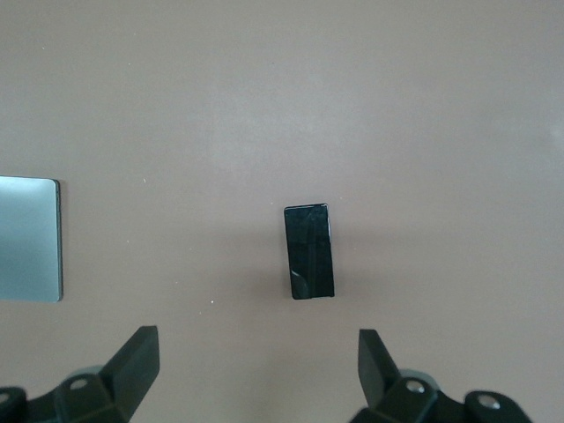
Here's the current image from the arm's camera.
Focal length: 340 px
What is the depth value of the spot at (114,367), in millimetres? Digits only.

116

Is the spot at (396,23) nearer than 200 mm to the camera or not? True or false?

false

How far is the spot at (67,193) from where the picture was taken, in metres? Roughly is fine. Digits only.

0.56

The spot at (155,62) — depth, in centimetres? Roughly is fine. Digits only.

54

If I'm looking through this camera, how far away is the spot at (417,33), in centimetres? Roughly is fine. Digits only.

52

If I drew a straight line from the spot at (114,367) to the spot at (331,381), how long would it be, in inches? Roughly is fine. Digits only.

22

